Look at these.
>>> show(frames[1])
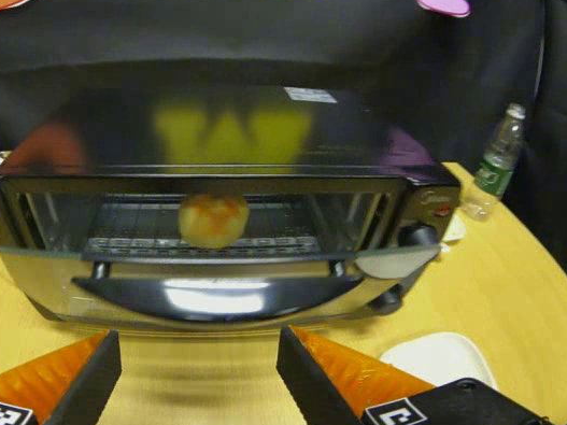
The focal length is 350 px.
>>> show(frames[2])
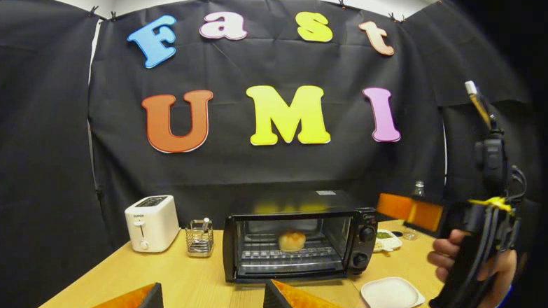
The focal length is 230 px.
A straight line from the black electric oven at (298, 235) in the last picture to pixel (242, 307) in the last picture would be 0.24 m long.
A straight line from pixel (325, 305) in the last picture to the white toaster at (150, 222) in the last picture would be 0.60 m long.
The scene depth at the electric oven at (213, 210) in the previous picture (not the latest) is 0.30 m.
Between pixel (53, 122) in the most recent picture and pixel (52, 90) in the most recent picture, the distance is 0.17 m.
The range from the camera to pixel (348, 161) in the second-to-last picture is 0.23 m.
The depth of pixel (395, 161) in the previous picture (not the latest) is 0.24 m.
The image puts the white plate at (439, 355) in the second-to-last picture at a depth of 0.30 m.
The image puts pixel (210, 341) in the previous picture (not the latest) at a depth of 0.29 m.
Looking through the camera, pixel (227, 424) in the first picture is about 0.23 m away.
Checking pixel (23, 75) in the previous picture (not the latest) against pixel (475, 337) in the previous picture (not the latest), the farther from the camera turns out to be pixel (23, 75) in the previous picture (not the latest).
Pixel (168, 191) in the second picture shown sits 0.86 m from the camera.
